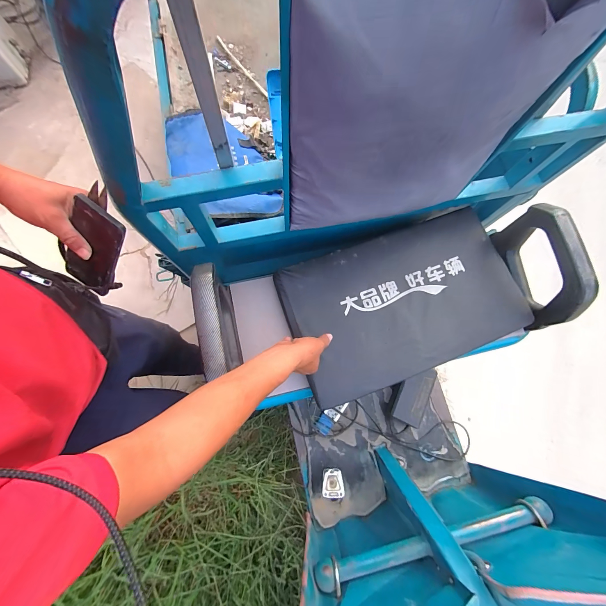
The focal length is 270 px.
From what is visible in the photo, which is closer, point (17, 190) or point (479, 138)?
point (17, 190)

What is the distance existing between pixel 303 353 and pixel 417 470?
85.7 centimetres

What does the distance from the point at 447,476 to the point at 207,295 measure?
3.569ft

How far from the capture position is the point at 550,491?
0.740 metres

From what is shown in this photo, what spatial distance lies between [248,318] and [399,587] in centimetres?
69.6

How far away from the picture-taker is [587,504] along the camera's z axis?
0.642m

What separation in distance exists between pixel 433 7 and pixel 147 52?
265.4 cm

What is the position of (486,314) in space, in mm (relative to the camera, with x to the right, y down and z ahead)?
(470, 28, 699)

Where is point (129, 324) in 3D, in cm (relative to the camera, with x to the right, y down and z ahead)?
(-45.1, 5.5, 69.1)

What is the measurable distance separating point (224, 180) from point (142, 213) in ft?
0.500

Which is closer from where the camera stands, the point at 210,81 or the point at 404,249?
the point at 210,81

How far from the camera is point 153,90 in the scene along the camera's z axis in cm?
194.7

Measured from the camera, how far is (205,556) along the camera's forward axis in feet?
3.077

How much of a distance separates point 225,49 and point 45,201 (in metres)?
1.307

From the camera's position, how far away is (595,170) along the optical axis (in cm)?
162.8

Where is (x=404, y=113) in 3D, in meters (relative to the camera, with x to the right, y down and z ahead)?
(0.132, -0.247, 0.349)

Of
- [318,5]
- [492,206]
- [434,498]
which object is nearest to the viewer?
[318,5]

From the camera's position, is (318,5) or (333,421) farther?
(333,421)

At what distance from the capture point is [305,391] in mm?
696

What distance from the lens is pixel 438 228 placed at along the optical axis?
745 millimetres

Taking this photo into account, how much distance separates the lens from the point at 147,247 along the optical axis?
1502mm

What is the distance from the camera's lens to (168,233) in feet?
1.803

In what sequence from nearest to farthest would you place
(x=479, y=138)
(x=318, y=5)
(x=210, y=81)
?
1. (x=318, y=5)
2. (x=210, y=81)
3. (x=479, y=138)
